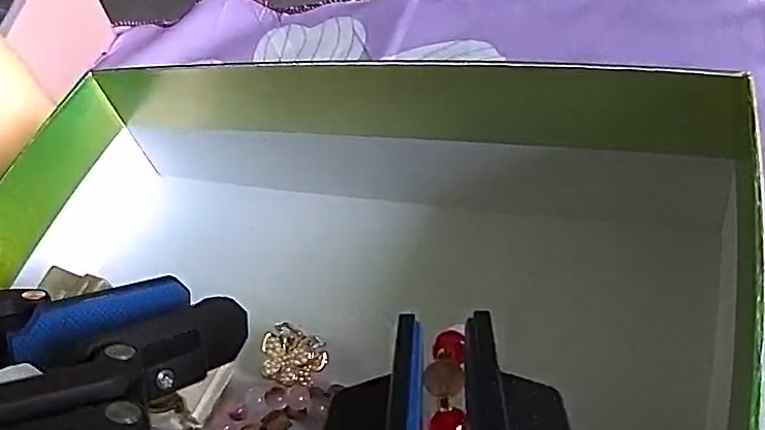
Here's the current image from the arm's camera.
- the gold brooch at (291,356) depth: 0.208 meters.
